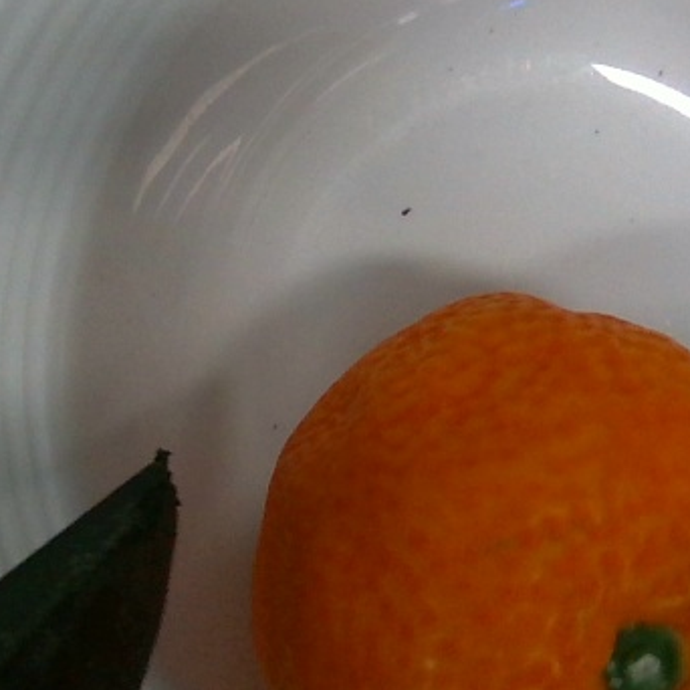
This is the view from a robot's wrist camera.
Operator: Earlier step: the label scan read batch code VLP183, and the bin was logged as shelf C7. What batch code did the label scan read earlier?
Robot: VLP183
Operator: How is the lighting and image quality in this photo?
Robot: Dim, slightly grainy and soft
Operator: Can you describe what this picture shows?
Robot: A close-up of an orange citrus fruit with a green stem spot in a shiny white dish, with a dark green pointed object at the lower left.
Operator: how far sideways is the plate at pixel 33,218 from the tool tip
Use metres. Roughly is fine. Leave out the unit. Count right as positive.
Robot: -0.06
Operator: how far is the plate at pixel 33,218 in front of gripper along the direction its pointing
Use metres. Roughly is fine. Leave out the unit.
Robot: 0.02
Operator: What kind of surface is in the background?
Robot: It is a glossy, whitish dish with a curved, ridged rim.
Operator: vertical offset of the plate at pixel 33,218 from the tool axis in the end effector's frame? Use metres. Roughly is fine. Leave out the unit. Use signs: + is down.
Robot: -0.03
